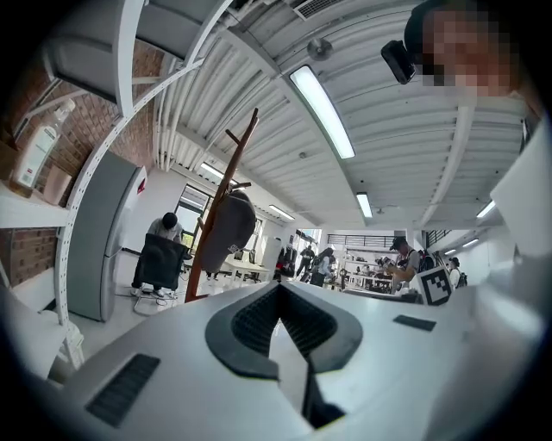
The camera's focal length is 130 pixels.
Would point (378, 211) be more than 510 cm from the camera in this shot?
No
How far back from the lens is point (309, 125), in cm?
~139.4 cm
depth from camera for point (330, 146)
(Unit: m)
~1.643 m
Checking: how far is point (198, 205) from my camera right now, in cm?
~406.2 cm
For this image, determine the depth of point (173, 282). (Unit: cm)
~120.6 cm
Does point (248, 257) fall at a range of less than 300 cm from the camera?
No
